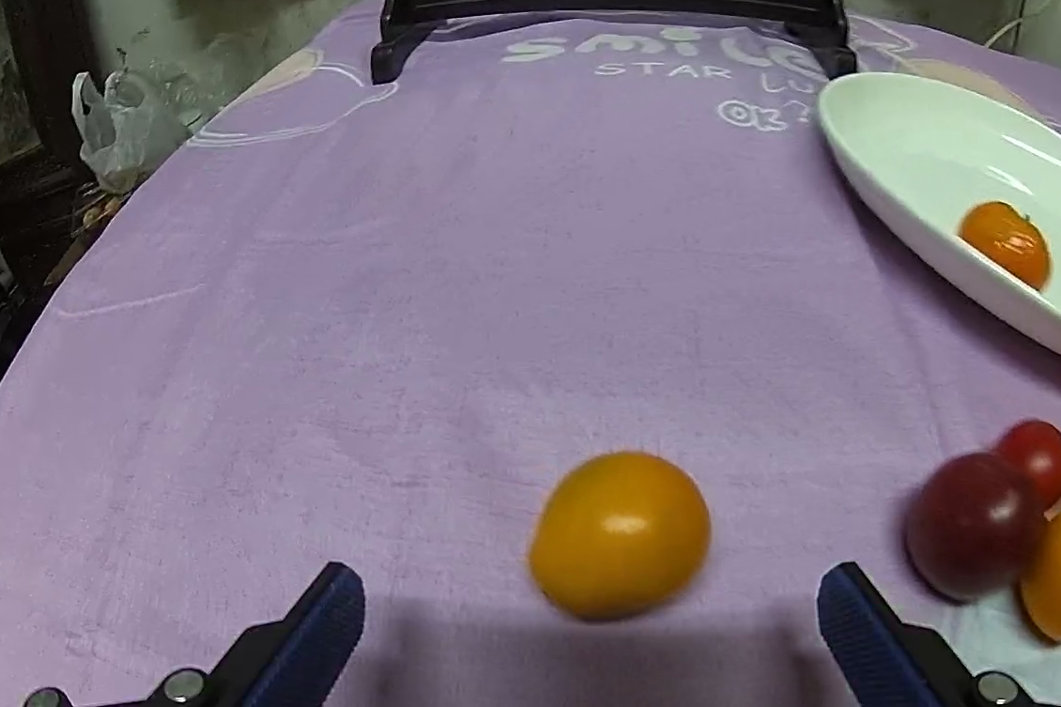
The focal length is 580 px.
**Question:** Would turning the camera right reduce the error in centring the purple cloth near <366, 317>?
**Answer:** no

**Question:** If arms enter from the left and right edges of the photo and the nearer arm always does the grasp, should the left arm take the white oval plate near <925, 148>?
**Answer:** no

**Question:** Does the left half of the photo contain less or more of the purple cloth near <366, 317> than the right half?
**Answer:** more

